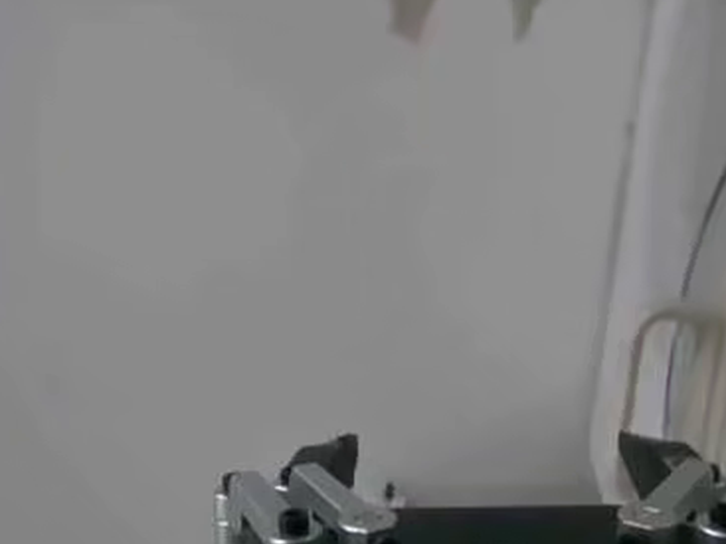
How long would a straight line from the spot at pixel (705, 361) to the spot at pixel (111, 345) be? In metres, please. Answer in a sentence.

It comes to 0.630 metres.

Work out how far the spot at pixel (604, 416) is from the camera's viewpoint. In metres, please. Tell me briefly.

Somewhere near 0.611 metres.

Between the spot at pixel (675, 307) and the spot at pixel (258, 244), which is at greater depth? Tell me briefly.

Looks like the spot at pixel (258, 244).

